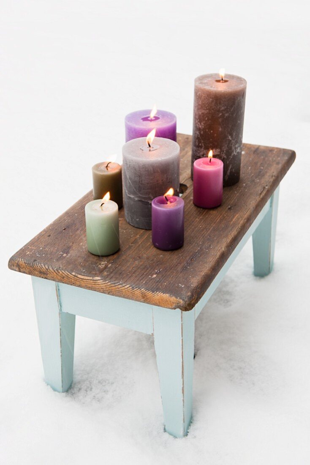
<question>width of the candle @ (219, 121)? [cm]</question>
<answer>6.7cm</answer>
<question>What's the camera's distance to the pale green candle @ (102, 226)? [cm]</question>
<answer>111.3cm</answer>
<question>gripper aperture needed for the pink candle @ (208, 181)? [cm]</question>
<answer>3.7cm</answer>
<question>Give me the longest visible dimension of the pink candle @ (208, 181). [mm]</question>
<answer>74mm</answer>
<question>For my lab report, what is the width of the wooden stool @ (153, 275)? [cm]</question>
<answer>38.4cm</answer>
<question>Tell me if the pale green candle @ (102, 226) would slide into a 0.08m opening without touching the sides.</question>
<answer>yes</answer>
